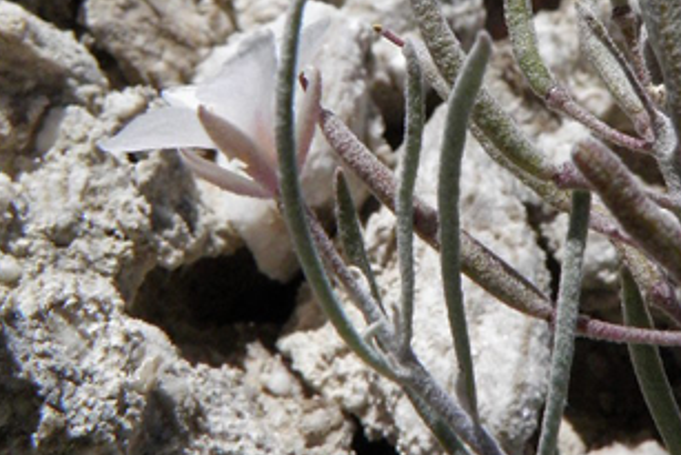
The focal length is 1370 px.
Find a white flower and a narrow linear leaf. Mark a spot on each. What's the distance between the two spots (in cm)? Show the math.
White flower: pixel (234, 114), depth ~ 8.2 cm
Narrow linear leaf: pixel (451, 207), depth ~ 7.6 cm
Offset across the image ~ 1.4 cm
Depth offset = 8.2 - 7.6 = 0.6 cm
Straight-line distance = sqrt(offset across the image**2 + depth offset**2) = sqrt(1.4**2 + 0.6**2) = 1.5 cm
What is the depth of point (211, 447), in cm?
9.9
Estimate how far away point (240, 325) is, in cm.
12.1
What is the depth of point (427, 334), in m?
0.11
